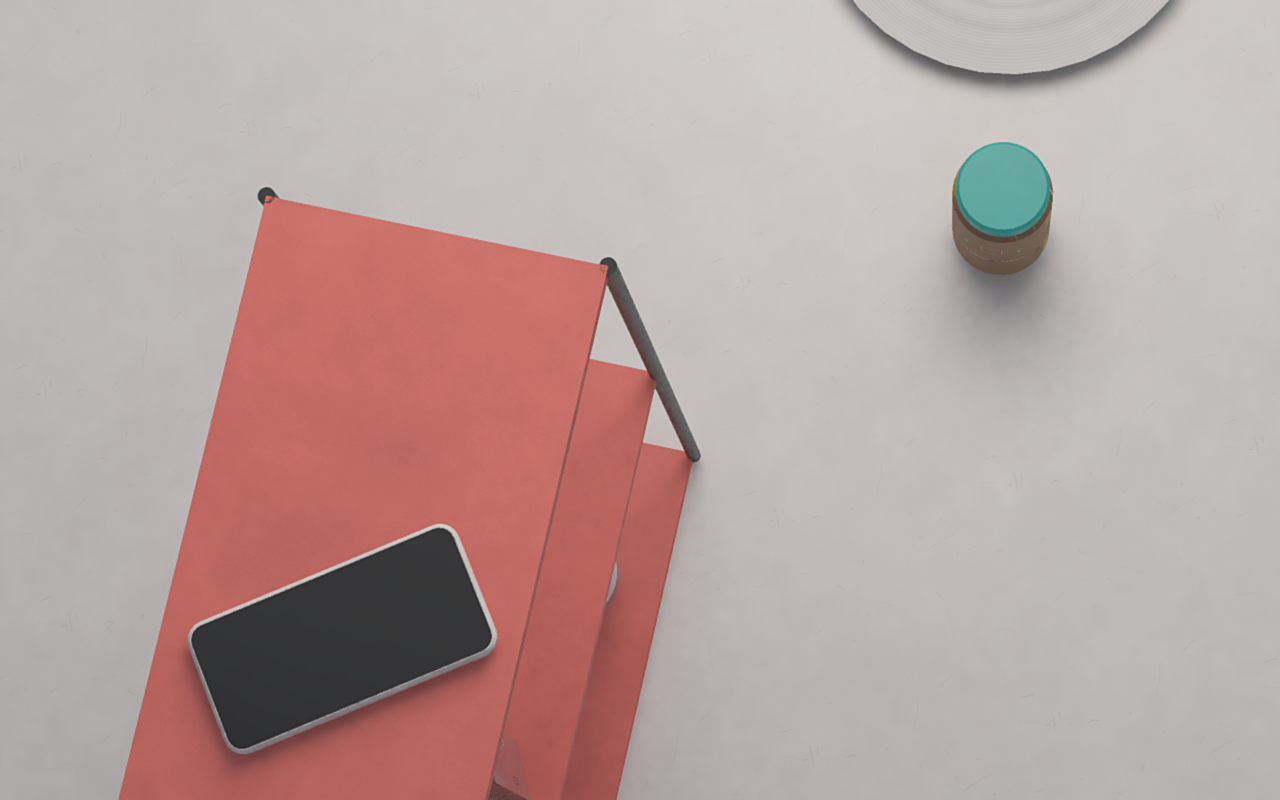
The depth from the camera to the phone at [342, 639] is 5.9 feet.
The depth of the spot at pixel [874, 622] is 7.9 feet.
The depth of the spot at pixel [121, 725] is 8.0 feet.
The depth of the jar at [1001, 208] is 7.6 feet.
